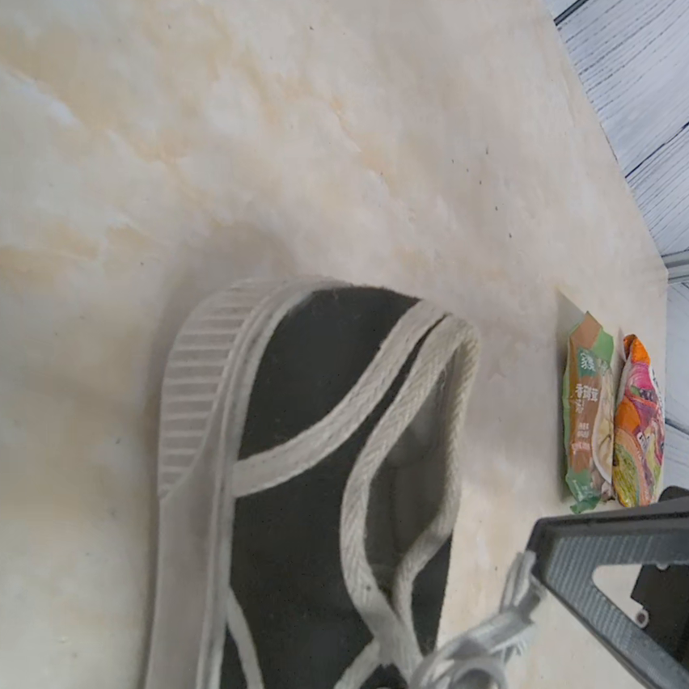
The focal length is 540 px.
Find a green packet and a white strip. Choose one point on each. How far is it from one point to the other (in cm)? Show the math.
Green packet: pixel (593, 348), depth ~ 45.9 cm
White strip: pixel (281, 462), depth ~ 12.5 cm
Gap across the image ~ 22.7 cm
Depth gap = 45.9 - 12.5 = 33.4 cm
Total distance = sqrt(gap across the image**2 + depth gap**2) = sqrt(22.7**2 + 33.4**2) = 40.4 cm
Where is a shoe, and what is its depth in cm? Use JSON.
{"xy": [318, 375], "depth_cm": 13.0}
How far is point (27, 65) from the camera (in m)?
0.140
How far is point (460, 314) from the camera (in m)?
0.312
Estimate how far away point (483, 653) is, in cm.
13.5
